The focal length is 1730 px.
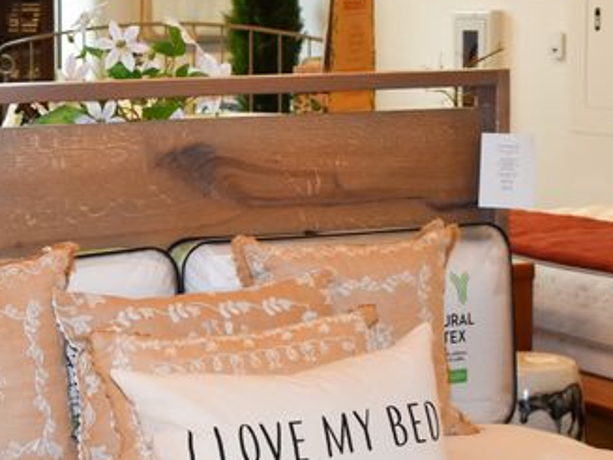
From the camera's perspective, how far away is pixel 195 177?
335cm

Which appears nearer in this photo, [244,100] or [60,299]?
[60,299]

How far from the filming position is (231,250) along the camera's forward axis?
10.6ft

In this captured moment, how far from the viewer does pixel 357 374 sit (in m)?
2.75

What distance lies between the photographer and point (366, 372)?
109 inches

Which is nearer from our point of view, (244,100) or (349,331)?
(349,331)

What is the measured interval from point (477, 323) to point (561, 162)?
445 centimetres

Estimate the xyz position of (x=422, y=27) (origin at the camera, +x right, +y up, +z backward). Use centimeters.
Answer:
(57, 99, -861)

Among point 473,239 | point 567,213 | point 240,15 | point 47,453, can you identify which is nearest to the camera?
point 47,453

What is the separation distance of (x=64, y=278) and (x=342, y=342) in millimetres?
485

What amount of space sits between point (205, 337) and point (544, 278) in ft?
7.40

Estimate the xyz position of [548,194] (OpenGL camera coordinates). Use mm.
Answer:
(1084, 160, -7953)

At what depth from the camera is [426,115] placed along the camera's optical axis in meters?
3.60

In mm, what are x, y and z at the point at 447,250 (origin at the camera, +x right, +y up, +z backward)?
(266, -39, -3343)

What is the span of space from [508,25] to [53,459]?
5.55m

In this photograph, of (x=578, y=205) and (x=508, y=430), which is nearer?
(x=508, y=430)

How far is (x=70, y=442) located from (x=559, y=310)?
2290 millimetres

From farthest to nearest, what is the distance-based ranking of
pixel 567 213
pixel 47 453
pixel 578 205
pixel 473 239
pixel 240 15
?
pixel 240 15, pixel 578 205, pixel 567 213, pixel 473 239, pixel 47 453

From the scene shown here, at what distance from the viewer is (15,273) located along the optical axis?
288 centimetres

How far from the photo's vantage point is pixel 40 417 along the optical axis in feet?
9.28

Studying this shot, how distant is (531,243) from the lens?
5.20m

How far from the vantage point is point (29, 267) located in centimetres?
290

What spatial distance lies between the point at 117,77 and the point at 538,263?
1752mm
